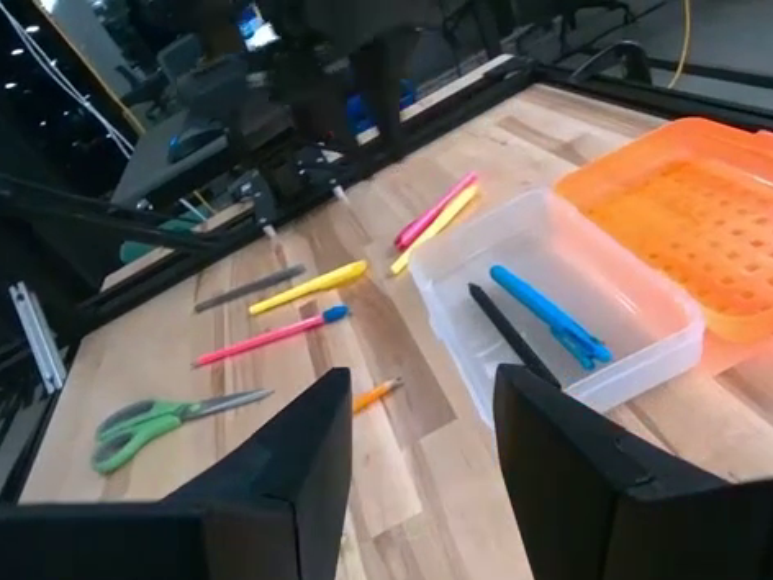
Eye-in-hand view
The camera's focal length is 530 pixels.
To grasp the black pen at <488, 308>, the jaws have to slide right.
I need to move sideways to line up with the blue pen at <587, 349>, and the move is 12.3 cm right.
Measured along the approach axis, the fingertips are short of the blue pen at <587, 349> by 19.8 cm.
Counting only the direction the gripper points, the black pen at <488, 308> is ahead of the jaw tips by 27.6 cm.
